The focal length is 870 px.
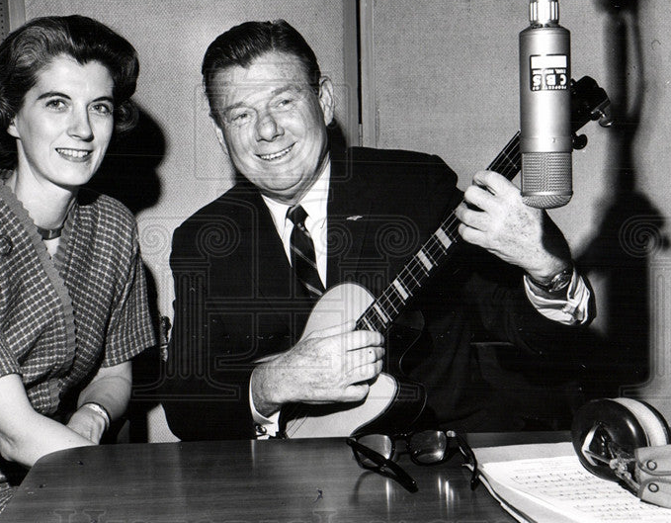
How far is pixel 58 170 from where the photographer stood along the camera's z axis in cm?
174

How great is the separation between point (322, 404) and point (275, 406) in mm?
103

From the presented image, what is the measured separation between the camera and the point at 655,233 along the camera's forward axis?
183cm

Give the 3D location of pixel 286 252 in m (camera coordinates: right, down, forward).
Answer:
(-0.11, -0.02, 1.84)

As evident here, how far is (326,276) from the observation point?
184 cm

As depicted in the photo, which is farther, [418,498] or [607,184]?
[607,184]

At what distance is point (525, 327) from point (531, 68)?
0.63 metres

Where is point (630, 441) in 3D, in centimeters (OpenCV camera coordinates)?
(42, 26, 128)

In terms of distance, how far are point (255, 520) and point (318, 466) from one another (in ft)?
0.72

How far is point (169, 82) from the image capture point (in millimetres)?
1784

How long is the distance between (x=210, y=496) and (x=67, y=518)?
21cm

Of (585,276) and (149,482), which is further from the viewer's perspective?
(585,276)

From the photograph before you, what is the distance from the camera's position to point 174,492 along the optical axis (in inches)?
51.8

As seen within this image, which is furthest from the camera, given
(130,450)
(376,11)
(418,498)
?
(376,11)

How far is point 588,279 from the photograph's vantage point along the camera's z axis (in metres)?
1.86

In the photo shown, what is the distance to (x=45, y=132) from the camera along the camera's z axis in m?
1.73

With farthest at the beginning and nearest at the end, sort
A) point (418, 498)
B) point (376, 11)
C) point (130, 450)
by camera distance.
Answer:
point (376, 11) > point (130, 450) > point (418, 498)

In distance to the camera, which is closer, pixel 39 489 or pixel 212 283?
pixel 39 489

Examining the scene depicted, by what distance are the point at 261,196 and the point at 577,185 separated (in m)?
0.66

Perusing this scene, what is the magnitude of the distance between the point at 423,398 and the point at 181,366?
1.71 feet

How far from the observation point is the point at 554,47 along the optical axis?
144cm

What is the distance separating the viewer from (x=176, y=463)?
144cm

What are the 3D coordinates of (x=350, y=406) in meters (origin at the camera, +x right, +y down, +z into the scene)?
(0.03, 0.30, 1.81)
